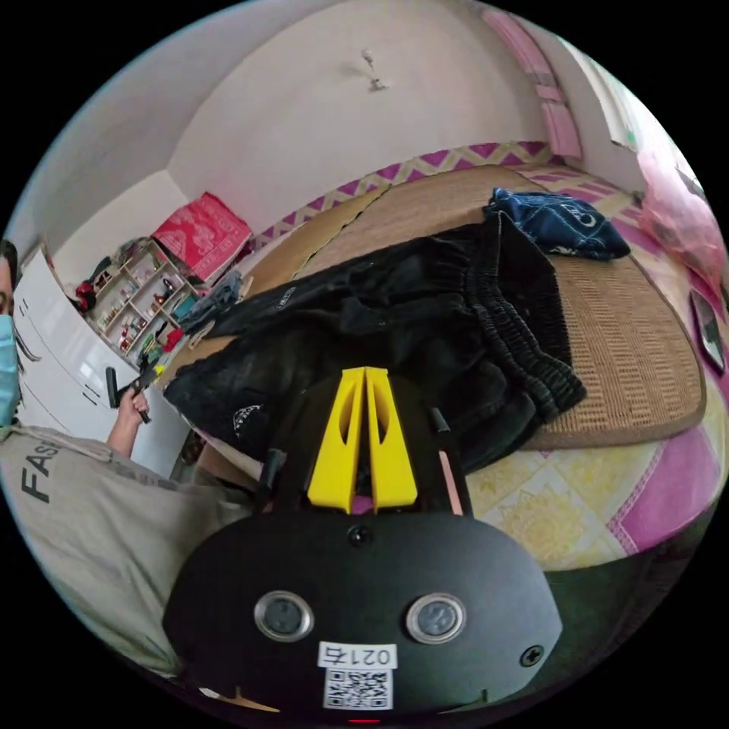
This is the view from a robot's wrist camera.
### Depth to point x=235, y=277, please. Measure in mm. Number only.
1237

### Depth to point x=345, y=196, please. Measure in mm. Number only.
2413

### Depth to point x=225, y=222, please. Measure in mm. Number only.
2801

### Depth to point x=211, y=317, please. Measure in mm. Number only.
1221

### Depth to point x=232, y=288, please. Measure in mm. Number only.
1183

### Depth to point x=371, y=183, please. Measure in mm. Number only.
2180

